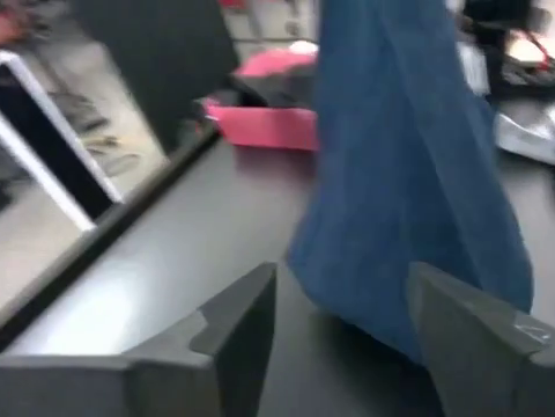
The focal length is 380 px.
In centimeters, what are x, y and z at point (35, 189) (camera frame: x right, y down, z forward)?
(-153.8, -12.1, 251.4)

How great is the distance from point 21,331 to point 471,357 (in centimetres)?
48.0

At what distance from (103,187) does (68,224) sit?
850 millimetres

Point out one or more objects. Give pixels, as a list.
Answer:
- cloth [411, 174]

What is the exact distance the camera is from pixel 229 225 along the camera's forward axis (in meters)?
0.46

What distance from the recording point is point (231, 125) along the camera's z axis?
54.8 cm

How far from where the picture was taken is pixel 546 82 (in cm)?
46.7

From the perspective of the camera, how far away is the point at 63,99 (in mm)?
3260

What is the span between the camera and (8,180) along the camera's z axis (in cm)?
254.4

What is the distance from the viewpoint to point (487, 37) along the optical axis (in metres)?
0.48

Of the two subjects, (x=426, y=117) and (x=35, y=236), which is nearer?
(x=426, y=117)

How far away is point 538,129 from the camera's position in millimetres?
389

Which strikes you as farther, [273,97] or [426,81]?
[273,97]

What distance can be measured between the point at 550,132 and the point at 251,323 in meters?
0.44

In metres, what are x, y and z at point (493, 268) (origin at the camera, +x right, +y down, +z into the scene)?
(0.094, 0.026, 0.154)

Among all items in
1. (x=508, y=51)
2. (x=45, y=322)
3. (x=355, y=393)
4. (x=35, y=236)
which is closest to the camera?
(x=355, y=393)

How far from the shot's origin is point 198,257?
0.43 metres

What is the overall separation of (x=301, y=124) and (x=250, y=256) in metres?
0.19
